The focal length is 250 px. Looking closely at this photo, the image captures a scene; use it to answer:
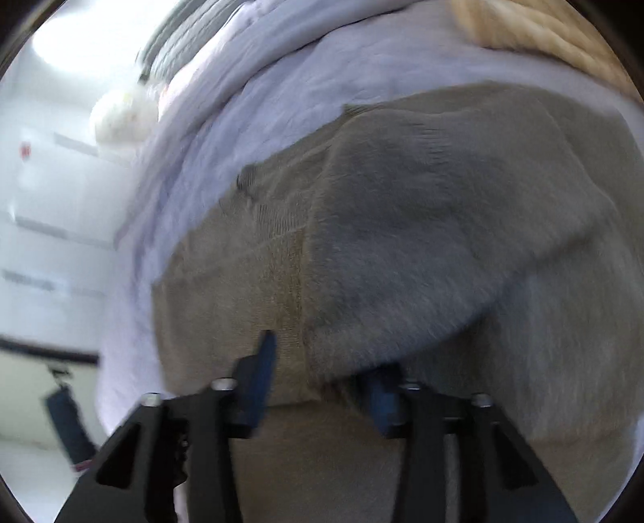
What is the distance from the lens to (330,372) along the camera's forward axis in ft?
0.281

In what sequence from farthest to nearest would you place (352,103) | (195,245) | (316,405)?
1. (195,245)
2. (352,103)
3. (316,405)

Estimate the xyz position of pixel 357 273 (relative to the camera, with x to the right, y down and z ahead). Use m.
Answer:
(0.013, 0.004, 0.091)

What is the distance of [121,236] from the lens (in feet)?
2.154

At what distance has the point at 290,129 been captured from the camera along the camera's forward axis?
189 millimetres

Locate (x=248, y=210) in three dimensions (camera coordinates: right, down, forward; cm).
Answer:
(-5.7, -4.0, 18.7)

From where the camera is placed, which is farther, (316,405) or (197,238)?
(197,238)

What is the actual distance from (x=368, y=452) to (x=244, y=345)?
104 millimetres

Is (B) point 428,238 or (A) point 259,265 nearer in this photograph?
(B) point 428,238

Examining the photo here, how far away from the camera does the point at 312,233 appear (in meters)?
0.101

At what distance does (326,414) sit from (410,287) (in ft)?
0.266

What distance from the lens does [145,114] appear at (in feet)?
4.148

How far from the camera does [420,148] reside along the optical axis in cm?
9.6

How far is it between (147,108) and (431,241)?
82.64 inches

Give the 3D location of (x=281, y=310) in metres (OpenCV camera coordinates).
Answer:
(-0.023, 0.028, 0.143)

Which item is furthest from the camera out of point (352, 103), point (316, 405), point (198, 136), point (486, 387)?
point (198, 136)

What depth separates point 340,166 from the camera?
0.104 metres

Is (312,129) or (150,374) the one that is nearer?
(312,129)

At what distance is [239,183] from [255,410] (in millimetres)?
189

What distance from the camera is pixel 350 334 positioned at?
0.086m

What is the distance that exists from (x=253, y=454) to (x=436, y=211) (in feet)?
0.597

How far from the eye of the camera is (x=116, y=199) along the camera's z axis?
1.358 meters

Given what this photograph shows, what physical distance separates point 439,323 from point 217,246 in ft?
0.601
